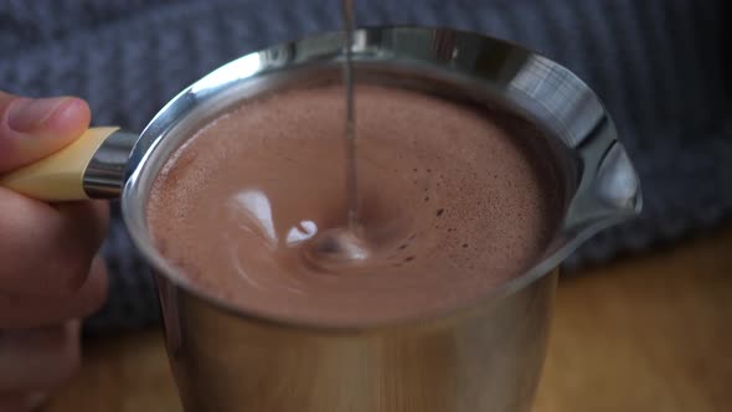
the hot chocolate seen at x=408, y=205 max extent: 8.4 centimetres
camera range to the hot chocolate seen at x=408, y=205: 30.2 centimetres
